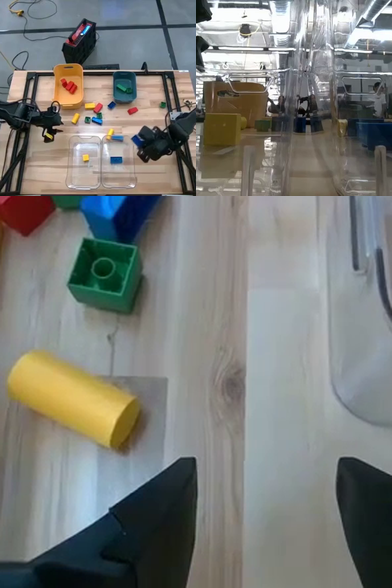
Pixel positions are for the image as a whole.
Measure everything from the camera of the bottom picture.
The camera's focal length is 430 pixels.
| estimated width of the yellow cylinder @ (73, 399) | 29 mm |
| depth of the yellow cylinder @ (73, 399) | 214 mm |
| the yellow cylinder @ (73, 399) estimated length | 69 mm |
